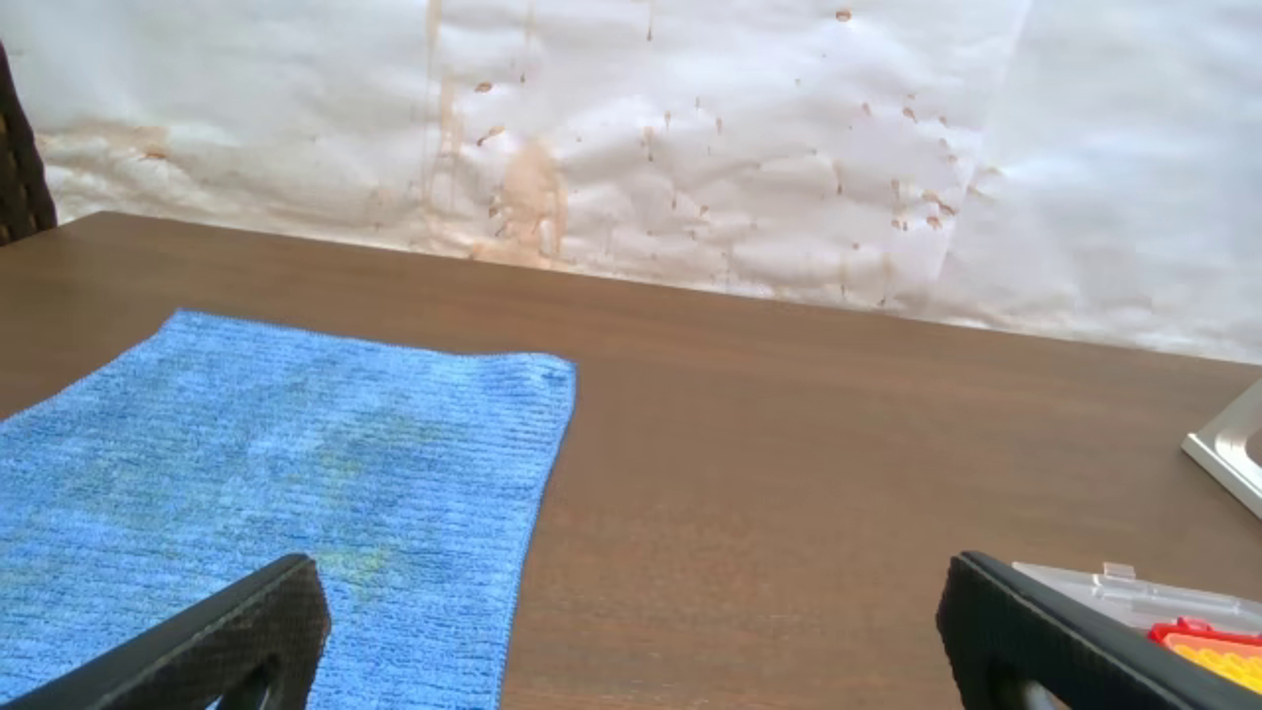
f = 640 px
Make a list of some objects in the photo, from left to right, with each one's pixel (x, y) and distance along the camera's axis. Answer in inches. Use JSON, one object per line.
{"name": "blue towel", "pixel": [213, 450], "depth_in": 13.8}
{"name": "clear plastic box", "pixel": [1117, 592], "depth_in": 13.0}

